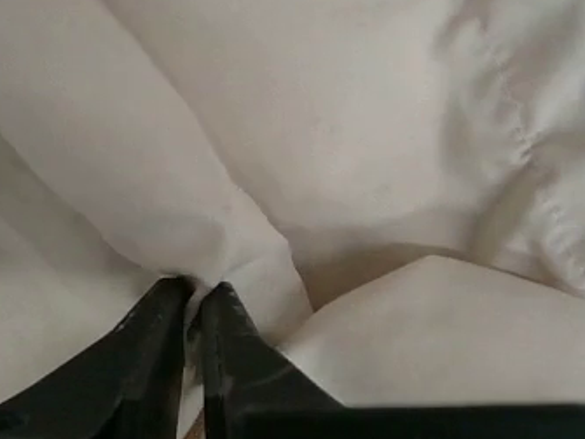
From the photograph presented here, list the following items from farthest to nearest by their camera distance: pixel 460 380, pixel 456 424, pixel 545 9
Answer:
pixel 460 380
pixel 545 9
pixel 456 424

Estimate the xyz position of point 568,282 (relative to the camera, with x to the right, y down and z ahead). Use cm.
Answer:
(7.2, 1.7, 18.7)

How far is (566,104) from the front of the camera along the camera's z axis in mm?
169

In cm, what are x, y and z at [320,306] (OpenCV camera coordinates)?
(0.7, 2.3, 17.8)

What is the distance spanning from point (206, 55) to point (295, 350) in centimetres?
7.3

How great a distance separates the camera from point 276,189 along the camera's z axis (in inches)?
6.36

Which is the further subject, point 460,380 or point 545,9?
point 460,380

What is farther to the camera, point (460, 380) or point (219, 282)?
point (460, 380)

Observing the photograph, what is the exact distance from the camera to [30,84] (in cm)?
13.3

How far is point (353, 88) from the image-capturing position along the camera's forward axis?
0.517 ft

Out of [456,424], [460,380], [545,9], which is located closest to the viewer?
[456,424]

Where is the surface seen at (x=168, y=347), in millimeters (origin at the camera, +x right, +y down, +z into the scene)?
(-21, 22, 115)

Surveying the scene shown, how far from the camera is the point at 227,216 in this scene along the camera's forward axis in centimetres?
15.1

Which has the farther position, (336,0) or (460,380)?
(460,380)

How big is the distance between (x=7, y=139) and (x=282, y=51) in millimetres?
62

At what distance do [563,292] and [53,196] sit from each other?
5.32 inches

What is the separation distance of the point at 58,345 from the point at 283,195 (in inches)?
2.58

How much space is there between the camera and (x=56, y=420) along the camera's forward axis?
7.1 centimetres

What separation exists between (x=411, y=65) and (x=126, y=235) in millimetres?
76

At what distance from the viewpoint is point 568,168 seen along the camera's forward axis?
0.17 metres

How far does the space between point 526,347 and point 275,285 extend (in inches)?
2.92

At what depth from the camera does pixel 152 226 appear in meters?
0.15

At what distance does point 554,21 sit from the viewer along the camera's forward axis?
0.528 feet
